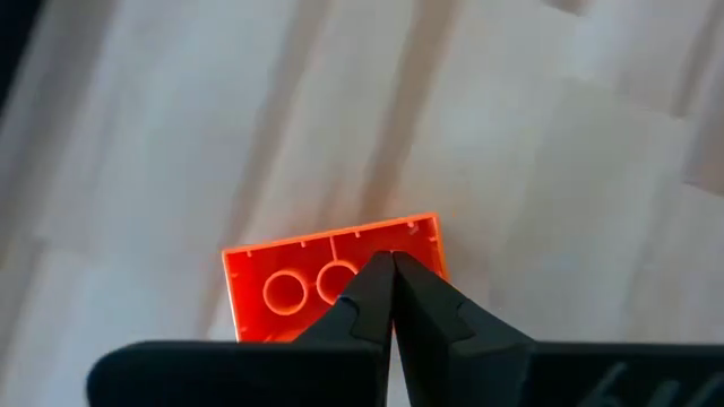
What is the distance between the camera and the spot at column 256, row 253 in cm? Tell me briefly.

Roughly 11.7 centimetres from the viewpoint.

Is the orange brick seen at column 328, row 280 out past 20 centimetres from the camera? Yes or no?

No

distance from the orange brick seen at column 328, row 280 to the spot at column 230, row 245 in cm? Tell me briefly.

About 3.5 centimetres apart.

